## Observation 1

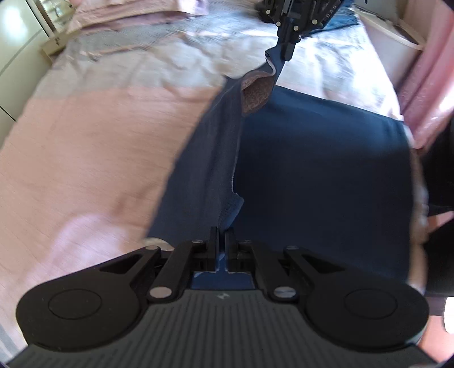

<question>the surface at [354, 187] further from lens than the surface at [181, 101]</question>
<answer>no</answer>
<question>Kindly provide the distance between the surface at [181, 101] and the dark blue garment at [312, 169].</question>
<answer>28.5 cm</answer>
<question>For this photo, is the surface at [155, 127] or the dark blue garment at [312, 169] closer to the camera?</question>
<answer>the dark blue garment at [312, 169]</answer>
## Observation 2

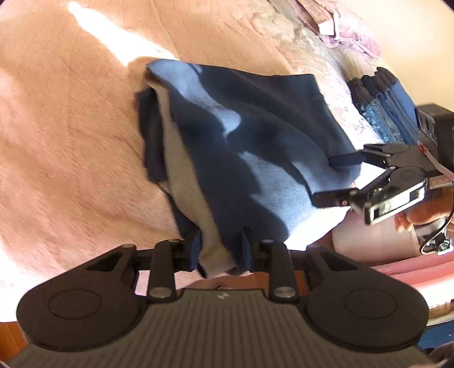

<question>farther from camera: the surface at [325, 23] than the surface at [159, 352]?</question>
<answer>yes</answer>
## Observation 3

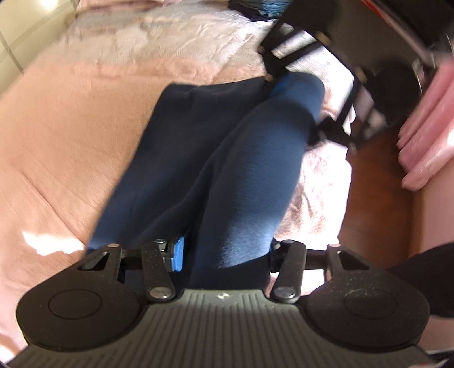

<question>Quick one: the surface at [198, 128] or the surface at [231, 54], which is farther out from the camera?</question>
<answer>the surface at [231, 54]</answer>
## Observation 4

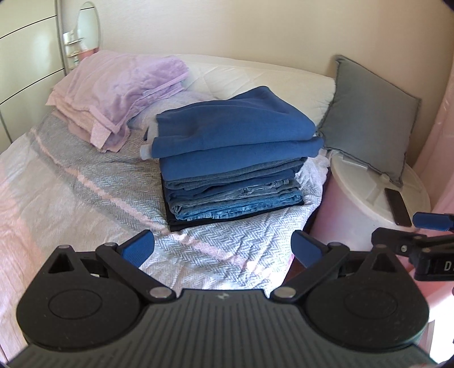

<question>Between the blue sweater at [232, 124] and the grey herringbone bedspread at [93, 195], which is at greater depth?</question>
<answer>the grey herringbone bedspread</answer>
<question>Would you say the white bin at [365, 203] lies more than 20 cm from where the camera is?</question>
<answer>yes</answer>
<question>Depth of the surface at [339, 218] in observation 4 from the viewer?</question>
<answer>62.5 cm</answer>
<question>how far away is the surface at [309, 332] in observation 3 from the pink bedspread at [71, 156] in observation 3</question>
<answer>40.6 cm</answer>
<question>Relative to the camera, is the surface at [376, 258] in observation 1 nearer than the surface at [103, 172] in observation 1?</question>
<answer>yes</answer>
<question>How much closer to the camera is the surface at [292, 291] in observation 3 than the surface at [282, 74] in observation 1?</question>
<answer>31.3 cm</answer>
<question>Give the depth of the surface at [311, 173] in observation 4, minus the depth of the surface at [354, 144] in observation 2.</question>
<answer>11.6 cm</answer>
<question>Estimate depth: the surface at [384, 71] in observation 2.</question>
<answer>53.2 cm</answer>
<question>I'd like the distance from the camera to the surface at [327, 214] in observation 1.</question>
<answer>25.7 cm</answer>
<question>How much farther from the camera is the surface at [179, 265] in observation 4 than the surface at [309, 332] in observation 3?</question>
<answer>34.5 cm</answer>
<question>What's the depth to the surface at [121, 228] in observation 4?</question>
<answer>43.3 cm</answer>
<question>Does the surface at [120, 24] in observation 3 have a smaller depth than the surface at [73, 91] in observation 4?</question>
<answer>yes</answer>
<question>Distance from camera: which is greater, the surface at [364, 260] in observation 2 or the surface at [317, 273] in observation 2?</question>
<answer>the surface at [364, 260] in observation 2</answer>
